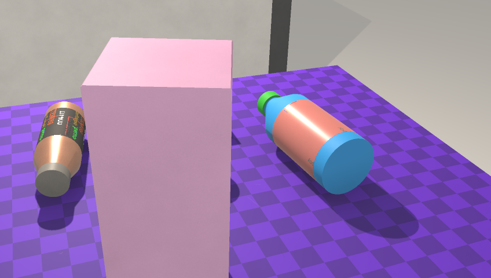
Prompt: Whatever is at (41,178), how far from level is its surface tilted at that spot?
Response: 90 deg

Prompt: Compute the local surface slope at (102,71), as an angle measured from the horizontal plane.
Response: 0 deg

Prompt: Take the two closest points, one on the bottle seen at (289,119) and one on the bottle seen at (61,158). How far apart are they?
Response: 19.3 cm

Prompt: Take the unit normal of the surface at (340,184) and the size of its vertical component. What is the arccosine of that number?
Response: 90 deg

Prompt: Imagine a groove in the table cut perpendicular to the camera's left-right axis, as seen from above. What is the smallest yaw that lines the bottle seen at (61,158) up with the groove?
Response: 12 deg

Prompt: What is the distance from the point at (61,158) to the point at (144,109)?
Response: 25.9 cm

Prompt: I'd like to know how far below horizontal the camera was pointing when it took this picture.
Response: 30 deg

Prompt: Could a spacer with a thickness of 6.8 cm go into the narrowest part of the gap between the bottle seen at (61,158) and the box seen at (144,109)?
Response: Yes

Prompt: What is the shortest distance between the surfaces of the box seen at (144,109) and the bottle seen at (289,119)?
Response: 12.9 cm

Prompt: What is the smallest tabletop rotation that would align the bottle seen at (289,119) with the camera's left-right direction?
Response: 62 deg

